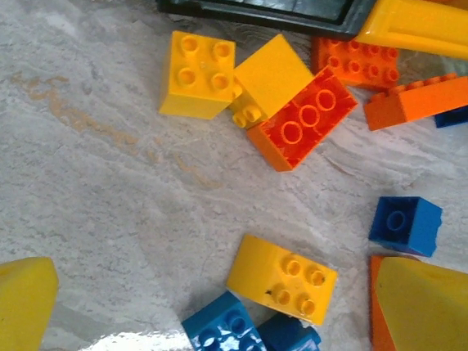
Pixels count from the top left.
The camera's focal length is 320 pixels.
**If you slide a card upward over the picture from the bottom, which of the yellow cube at 274,74 or the yellow brick at 272,276 disappears later?
A. the yellow cube
B. the yellow brick**
A

**Trimming the image upward from its lower edge, which of the yellow cube at 274,74 or the yellow brick at 272,276 is the first to be trimmed off?
A. the yellow brick
B. the yellow cube**
A

